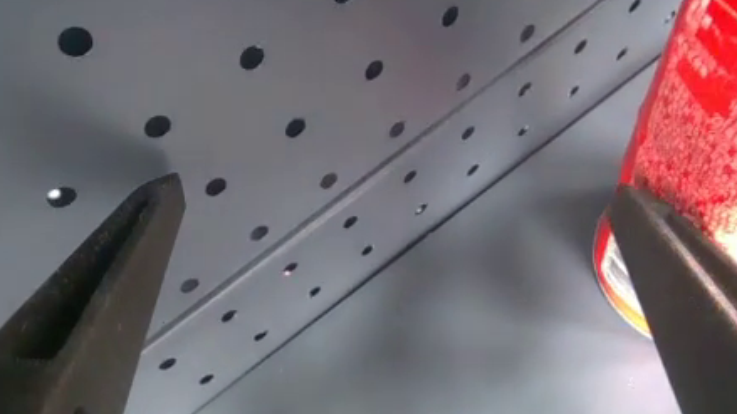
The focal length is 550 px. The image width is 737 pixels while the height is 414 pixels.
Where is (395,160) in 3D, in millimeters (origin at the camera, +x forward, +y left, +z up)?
(174, -8, 15)

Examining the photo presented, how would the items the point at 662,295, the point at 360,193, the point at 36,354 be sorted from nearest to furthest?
1. the point at 36,354
2. the point at 662,295
3. the point at 360,193

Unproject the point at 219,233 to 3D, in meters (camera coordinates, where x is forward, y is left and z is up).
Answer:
(0.148, 0.041, -0.007)

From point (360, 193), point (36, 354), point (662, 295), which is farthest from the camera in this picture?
point (360, 193)

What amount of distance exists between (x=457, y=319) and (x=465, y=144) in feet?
0.205

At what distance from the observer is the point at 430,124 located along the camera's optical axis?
173 mm

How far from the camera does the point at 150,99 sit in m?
0.111

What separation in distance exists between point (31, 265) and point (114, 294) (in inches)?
1.75

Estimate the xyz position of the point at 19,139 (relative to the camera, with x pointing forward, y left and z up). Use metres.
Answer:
(0.100, 0.065, 0.013)

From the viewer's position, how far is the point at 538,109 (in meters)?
0.207

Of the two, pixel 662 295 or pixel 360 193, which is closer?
pixel 662 295

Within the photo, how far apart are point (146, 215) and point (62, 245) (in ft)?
0.095

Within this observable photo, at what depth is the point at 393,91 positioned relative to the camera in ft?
0.503

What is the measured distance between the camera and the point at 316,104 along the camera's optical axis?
13.9cm

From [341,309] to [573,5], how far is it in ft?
0.429

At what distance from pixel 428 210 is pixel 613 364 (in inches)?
3.23

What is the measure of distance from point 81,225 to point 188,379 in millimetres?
86

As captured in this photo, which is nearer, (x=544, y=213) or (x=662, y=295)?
(x=662, y=295)

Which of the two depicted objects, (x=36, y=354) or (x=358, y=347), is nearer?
(x=36, y=354)

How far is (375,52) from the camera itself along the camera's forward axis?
139 millimetres

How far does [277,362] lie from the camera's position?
0.667 ft

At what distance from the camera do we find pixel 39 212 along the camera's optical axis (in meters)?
0.112

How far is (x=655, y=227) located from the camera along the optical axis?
0.111 meters
